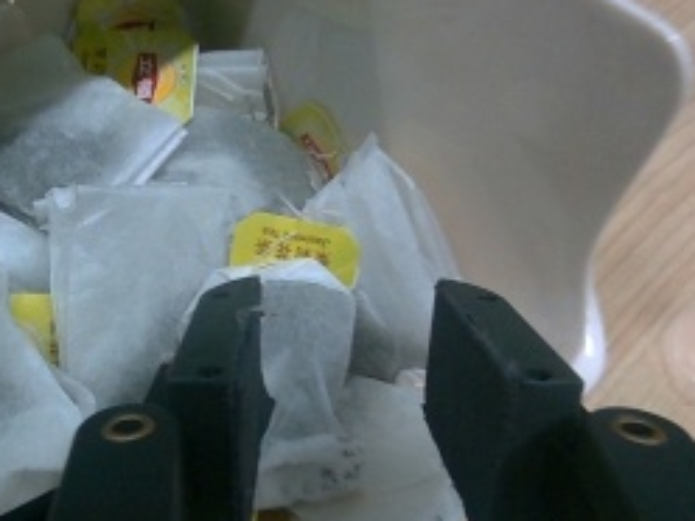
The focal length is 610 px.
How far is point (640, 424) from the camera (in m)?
0.072
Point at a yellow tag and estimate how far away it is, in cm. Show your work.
Location: (273, 236)
Endpoints: (233, 235), (357, 259)
Apparent span = √((357 − 233)² + (259 − 235)²) = 126 px
True span ≈ 2.6 cm
Depth = focal length × true span ÷ apparent span = 610 × 2.6 ÷ 126 = 12.6 cm
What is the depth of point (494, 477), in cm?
7.8
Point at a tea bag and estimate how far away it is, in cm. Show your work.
Location: (46, 130)
Endpoints: (9, 203), (95, 78)
Apparent span = √((95 − 9)² + (203 − 78)²) = 152 px
True span ≈ 3.5 cm
Depth = focal length × true span ÷ apparent span = 610 × 3.5 ÷ 152 = 14.0 cm
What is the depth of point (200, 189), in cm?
12.8
